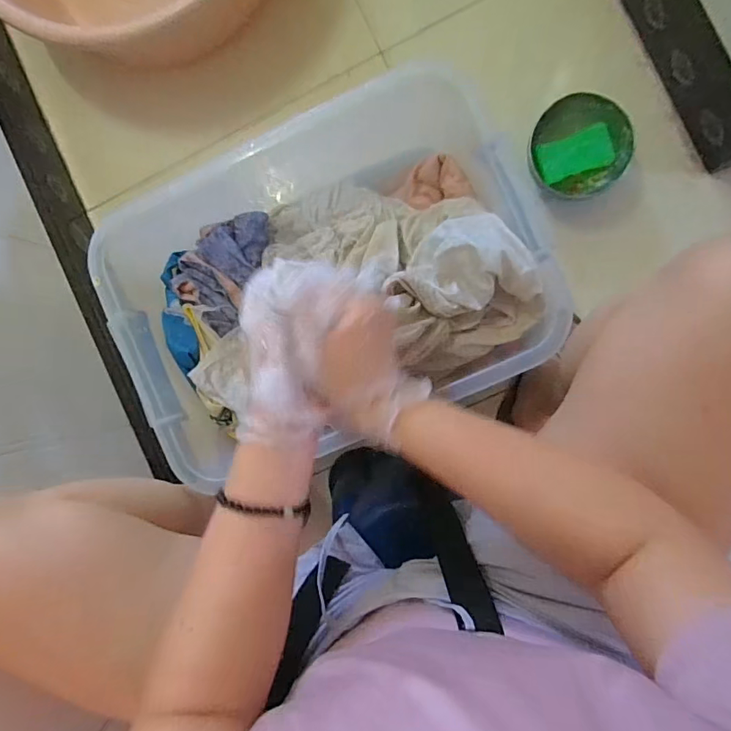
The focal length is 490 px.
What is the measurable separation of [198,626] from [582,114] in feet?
2.590

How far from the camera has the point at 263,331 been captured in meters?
0.333

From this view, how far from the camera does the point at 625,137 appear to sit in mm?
701

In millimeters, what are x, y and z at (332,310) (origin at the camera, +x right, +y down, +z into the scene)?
(-22, -36, 324)

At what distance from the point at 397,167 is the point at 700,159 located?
47.5cm

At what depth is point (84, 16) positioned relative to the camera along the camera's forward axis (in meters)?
0.878

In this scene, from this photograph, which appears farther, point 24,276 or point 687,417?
point 24,276

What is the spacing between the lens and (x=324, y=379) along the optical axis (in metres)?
0.334

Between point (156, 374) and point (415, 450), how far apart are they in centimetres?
35.5

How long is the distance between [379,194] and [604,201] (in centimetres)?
38.8

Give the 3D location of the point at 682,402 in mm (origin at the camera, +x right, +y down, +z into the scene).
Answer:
(216, 25, 331)

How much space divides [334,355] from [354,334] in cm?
2.0

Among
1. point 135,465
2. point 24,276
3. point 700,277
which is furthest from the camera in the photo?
point 135,465

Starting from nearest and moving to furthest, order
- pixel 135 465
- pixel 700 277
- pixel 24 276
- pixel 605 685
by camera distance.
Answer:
pixel 605 685 < pixel 700 277 < pixel 24 276 < pixel 135 465

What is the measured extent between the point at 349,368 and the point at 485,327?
0.893ft

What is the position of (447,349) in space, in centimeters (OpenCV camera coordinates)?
(9.3, -1.8, 55.3)

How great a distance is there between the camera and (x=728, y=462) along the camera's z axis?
320 millimetres

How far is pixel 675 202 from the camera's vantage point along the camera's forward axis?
765 millimetres

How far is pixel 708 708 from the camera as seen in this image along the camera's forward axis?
0.199m

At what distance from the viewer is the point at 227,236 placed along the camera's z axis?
25.34 inches

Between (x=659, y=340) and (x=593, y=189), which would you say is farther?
(x=593, y=189)

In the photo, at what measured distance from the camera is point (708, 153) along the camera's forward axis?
716 millimetres

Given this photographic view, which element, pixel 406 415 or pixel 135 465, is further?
pixel 135 465
